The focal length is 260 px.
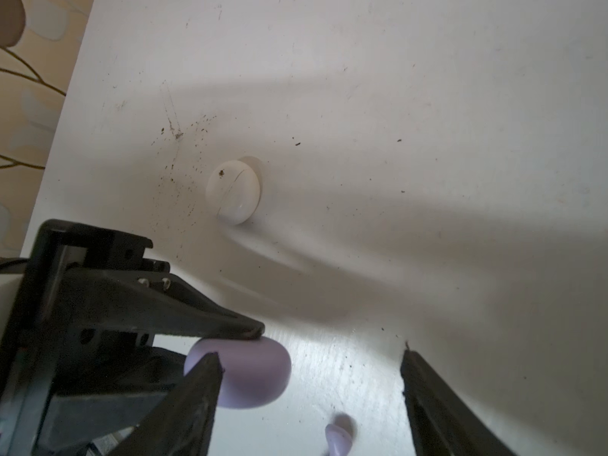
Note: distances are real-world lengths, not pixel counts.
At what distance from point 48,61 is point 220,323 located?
0.64 metres

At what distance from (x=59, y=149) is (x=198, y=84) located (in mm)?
330

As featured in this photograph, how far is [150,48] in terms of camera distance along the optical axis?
0.33 m

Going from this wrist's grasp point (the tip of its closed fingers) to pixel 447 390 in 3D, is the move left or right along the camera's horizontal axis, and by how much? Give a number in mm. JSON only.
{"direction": "right", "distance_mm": 39}

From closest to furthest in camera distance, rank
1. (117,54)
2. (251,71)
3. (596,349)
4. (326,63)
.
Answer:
1. (596,349)
2. (326,63)
3. (251,71)
4. (117,54)

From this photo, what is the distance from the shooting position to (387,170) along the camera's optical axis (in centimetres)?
16.3

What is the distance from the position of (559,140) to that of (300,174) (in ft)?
0.49

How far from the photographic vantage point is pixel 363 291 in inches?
6.34

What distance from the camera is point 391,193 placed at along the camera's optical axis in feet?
0.53

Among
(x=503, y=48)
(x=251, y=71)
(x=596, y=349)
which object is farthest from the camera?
(x=251, y=71)

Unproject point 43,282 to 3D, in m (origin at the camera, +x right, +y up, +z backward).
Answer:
(-0.116, -0.023, -0.118)

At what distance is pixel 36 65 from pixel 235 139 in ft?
1.67

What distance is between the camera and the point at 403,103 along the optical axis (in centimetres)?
16.3

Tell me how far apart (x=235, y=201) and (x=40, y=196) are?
1.500ft

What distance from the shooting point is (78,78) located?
16.99 inches

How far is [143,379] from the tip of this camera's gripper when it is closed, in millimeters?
84

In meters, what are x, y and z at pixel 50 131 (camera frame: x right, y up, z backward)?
(-0.481, 0.173, -0.495)

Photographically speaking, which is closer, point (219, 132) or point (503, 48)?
point (503, 48)

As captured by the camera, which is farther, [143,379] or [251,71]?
[251,71]

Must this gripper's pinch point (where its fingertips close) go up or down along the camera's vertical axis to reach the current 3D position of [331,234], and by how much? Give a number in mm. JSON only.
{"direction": "up", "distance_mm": 44}

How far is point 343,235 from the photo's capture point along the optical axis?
6.78 inches

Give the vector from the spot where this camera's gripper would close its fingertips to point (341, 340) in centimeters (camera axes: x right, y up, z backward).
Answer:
(2.3, -1.9, -6.9)

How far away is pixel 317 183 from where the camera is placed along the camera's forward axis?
0.613 ft

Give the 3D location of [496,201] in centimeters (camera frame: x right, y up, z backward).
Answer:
(10.3, 1.4, -13.3)

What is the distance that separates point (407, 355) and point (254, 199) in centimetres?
14.9

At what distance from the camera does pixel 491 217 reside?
0.13 m
